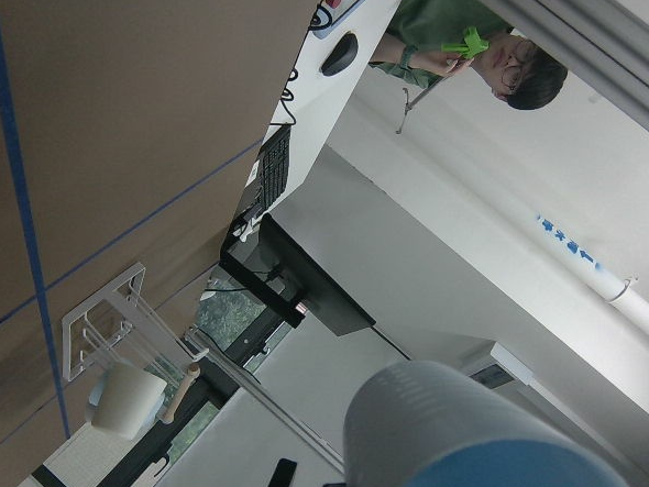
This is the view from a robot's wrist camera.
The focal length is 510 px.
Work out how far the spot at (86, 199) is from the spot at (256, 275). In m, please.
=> Around 0.78 m, point to point.
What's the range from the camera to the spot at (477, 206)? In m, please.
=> Somewhere near 2.58 m.
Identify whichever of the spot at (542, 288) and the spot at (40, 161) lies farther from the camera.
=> That's the spot at (542, 288).
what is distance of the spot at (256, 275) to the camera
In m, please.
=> It's about 1.26 m away.
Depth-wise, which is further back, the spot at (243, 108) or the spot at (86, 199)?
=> Probably the spot at (243, 108).
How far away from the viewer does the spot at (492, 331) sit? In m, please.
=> The depth is 2.58 m.
